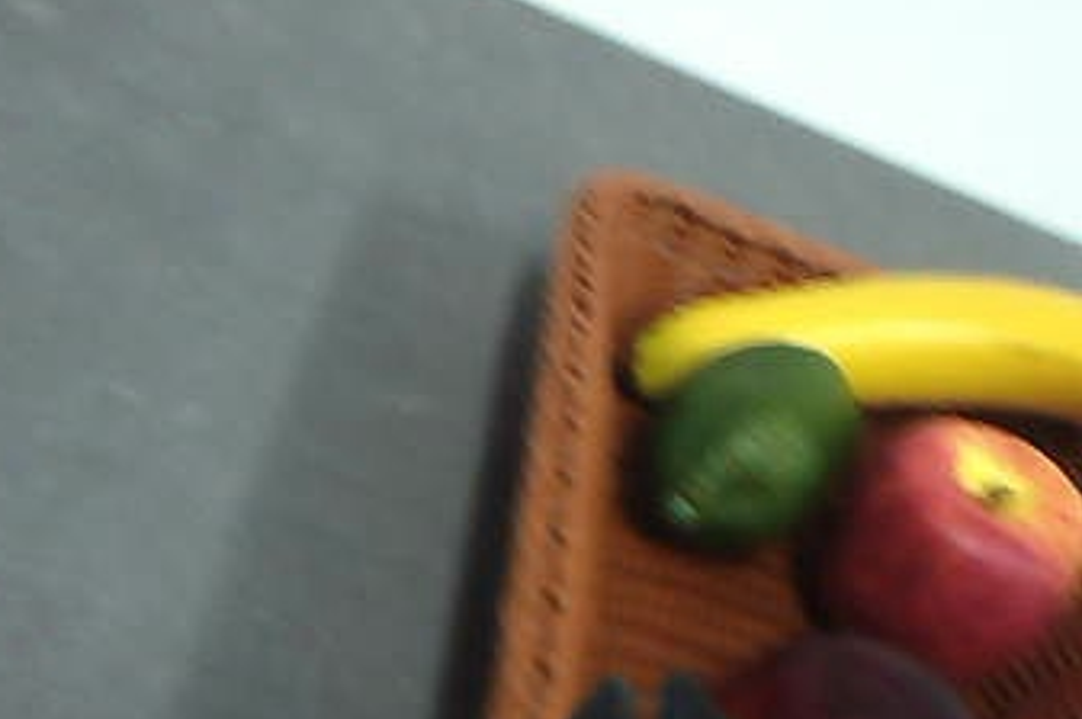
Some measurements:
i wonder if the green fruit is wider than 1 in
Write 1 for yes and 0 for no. 1
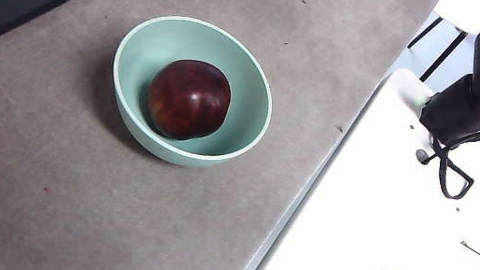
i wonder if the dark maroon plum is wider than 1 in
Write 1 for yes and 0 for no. 1
